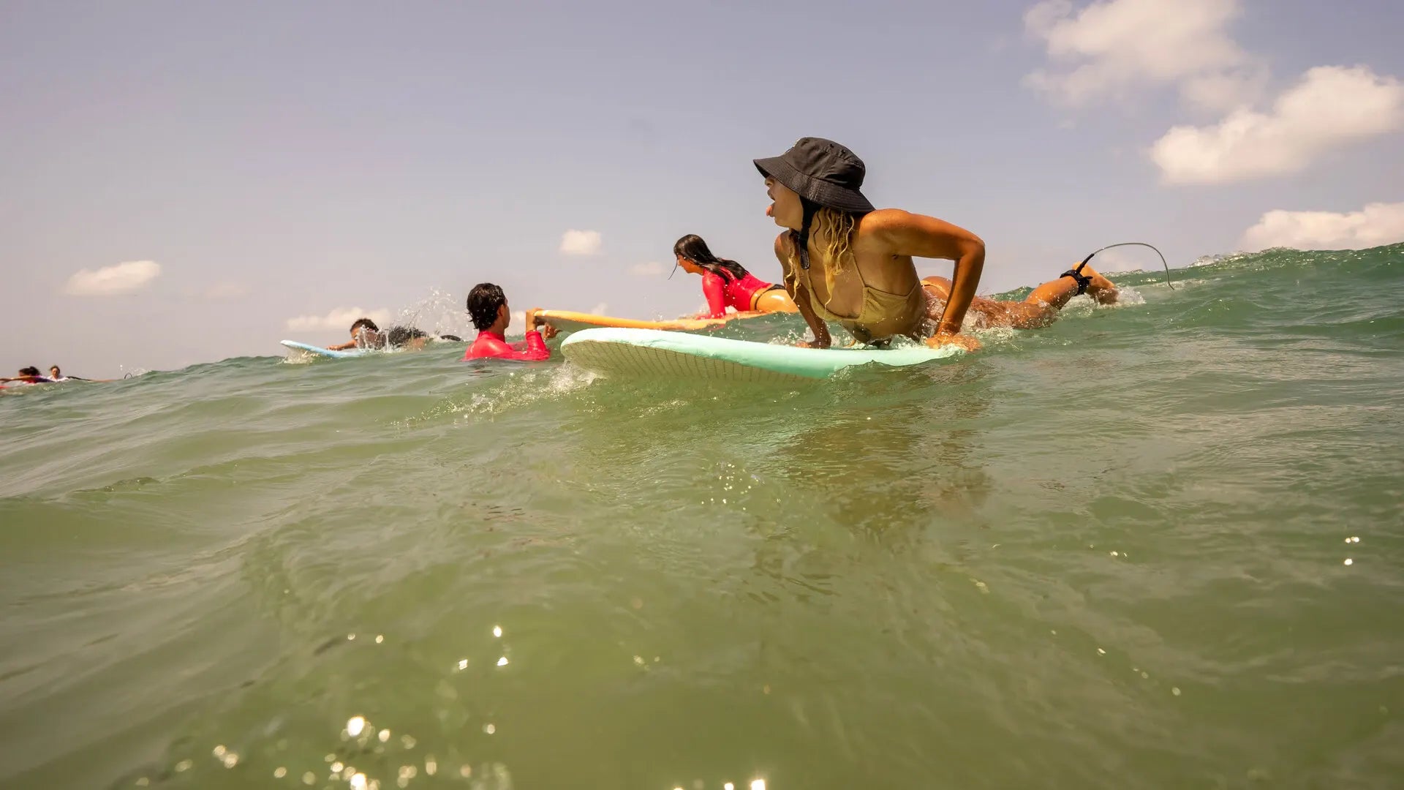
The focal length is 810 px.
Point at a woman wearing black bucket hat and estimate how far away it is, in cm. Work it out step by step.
Position in the image: (888, 256)
Edges: (767, 208), (1112, 301)
Span in the image = sqrt((1112 - 767)^2 + (301 - 208)^2) = 357 px
True span ≈ 96.6 cm
Distance from the camera = focal length * true span / span in the image = 810 * 96.6 / 357 = 219.2 cm
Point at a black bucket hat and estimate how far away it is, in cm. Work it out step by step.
Position in the image: (820, 173)
Edges: (755, 159), (872, 204)
Span in the image = sqrt((872 - 755)^2 + (204 - 159)^2) = 125 px
True span ≈ 31.5 cm
Distance from the camera = focal length * true span / span in the image = 810 * 31.5 / 125 = 204.1 cm
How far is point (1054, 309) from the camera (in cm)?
312.2
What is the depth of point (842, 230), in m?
2.128
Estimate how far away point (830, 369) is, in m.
2.043
